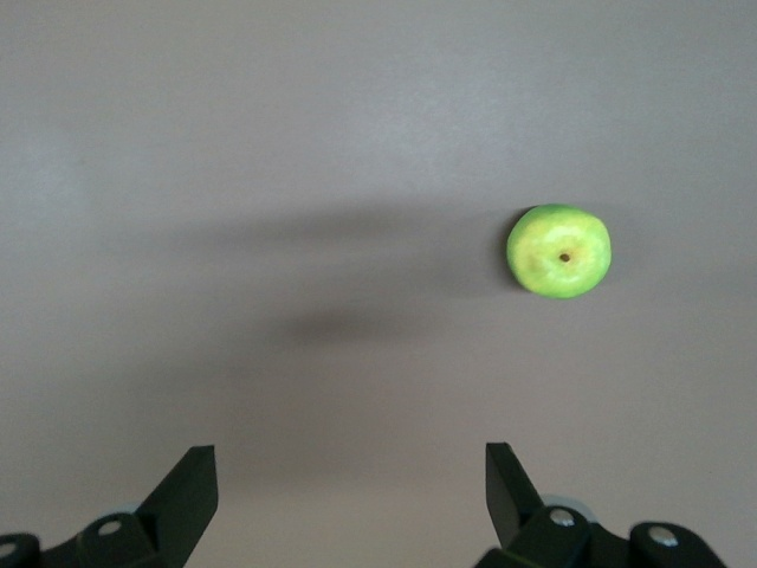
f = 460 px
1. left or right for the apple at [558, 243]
Right.
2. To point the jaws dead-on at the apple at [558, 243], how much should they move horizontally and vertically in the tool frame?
Right 15.4 centimetres, up 7.0 centimetres.
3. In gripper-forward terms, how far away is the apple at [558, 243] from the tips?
About 20.8 centimetres.
